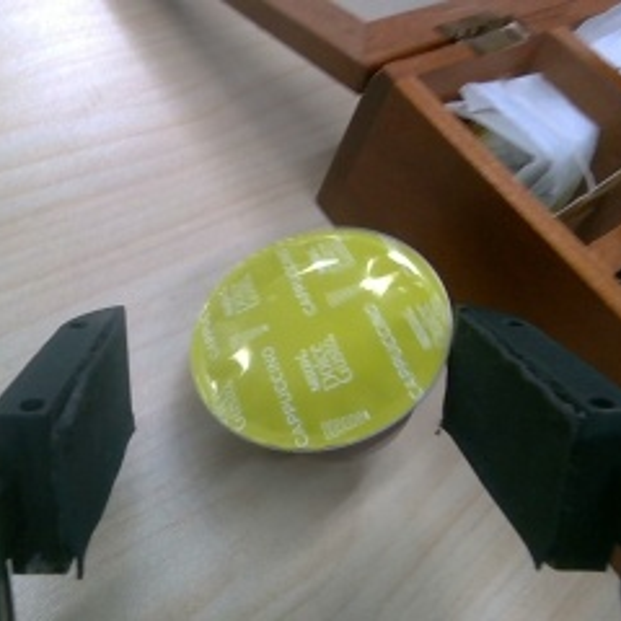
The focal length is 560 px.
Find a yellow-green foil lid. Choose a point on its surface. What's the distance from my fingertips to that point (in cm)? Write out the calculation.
Where the fingertips would meet: at (283, 348), depth: about 11.4 cm
Yellow-green foil lid: at (350, 368), depth: about 8.9 cm
Forward = object depth - fingertip depth = 8.9 - 11.4 = -2.5 cm
Right of the fingertips: about 0.9 cm
Down from the fingertips: about 0.2 cm
Straight-line distance = sqrt(forward^2 + right^2 + down^2) = sqrt((-2.5)^2 + 0.9^2 + 0.2^2) = 2.7 cm
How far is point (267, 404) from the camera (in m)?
0.102
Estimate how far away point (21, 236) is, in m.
0.151
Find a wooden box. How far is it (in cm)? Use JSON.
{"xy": [415, 185], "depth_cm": 13.8}
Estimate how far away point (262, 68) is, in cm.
20.4
